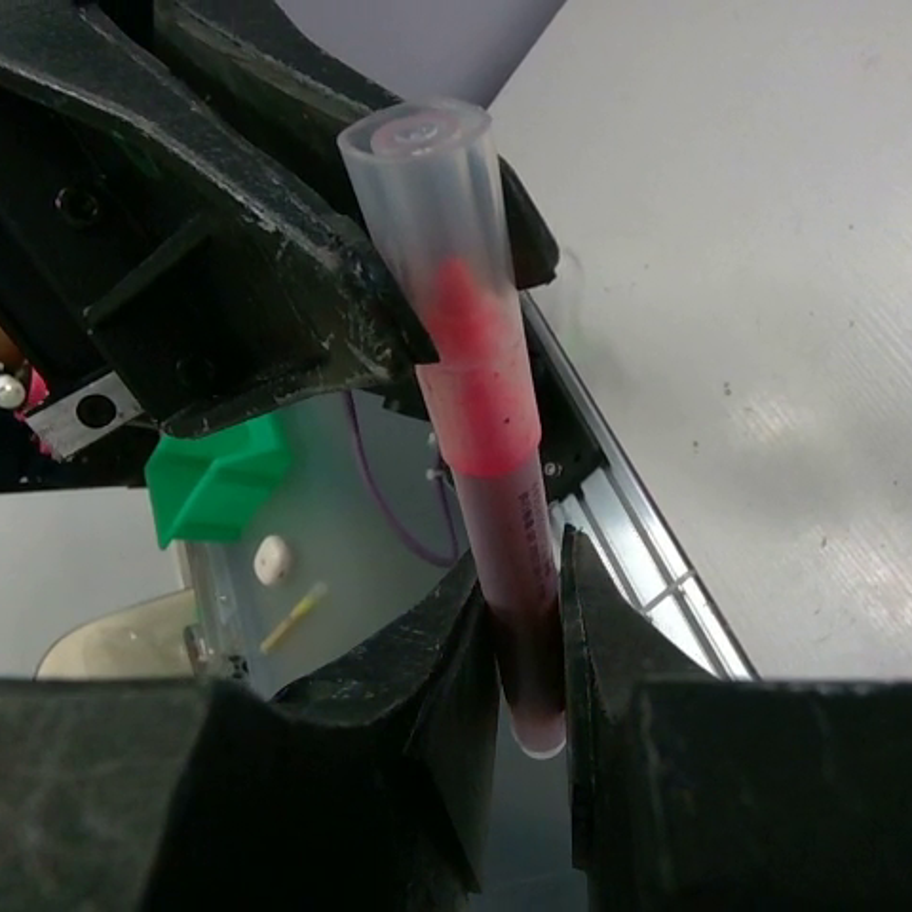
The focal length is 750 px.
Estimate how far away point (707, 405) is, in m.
0.480
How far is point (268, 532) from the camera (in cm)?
81.9
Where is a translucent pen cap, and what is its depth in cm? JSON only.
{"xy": [420, 160], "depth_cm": 6.7}
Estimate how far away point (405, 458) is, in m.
0.675
